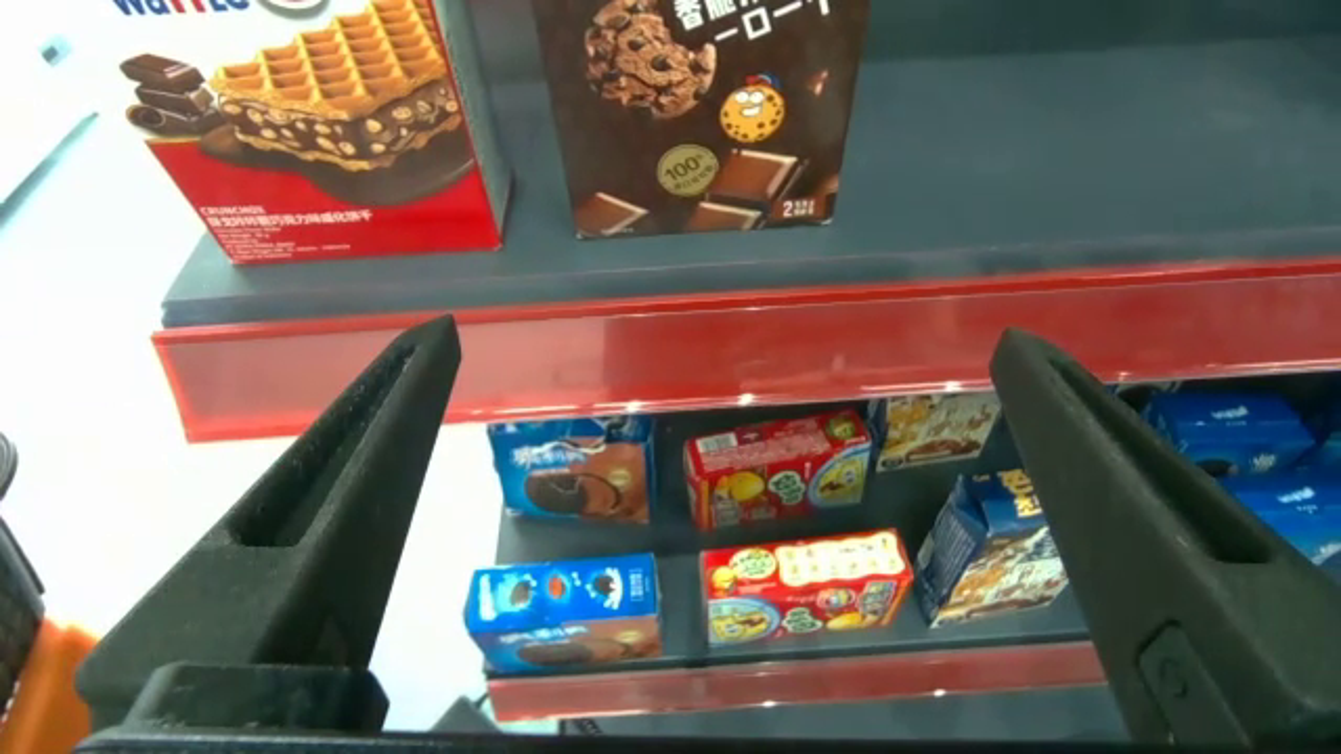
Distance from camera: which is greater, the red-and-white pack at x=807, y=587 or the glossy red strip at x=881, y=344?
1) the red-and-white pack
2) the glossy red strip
1)
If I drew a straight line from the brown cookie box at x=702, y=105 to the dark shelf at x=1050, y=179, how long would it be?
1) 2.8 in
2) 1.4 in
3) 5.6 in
3)
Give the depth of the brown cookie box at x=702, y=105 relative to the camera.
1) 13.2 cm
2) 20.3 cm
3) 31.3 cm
2)
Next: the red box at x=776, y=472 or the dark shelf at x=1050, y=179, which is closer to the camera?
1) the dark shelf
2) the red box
1)
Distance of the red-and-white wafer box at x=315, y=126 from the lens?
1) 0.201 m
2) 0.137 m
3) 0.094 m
1)
